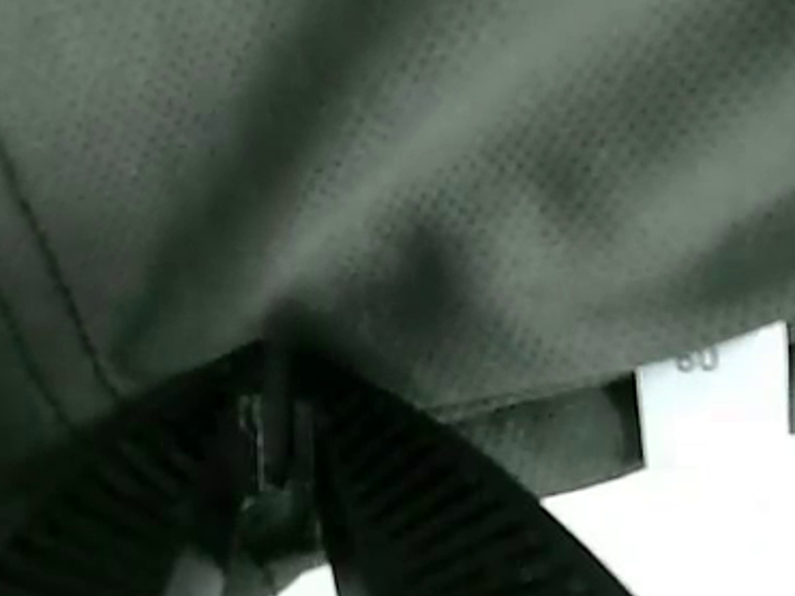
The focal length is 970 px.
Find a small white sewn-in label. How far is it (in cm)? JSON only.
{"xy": [710, 384], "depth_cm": 12.6}
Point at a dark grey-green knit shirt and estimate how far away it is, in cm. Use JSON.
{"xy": [399, 24], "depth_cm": 10.7}
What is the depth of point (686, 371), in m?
0.125
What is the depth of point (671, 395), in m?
0.127
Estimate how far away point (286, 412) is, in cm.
11.9
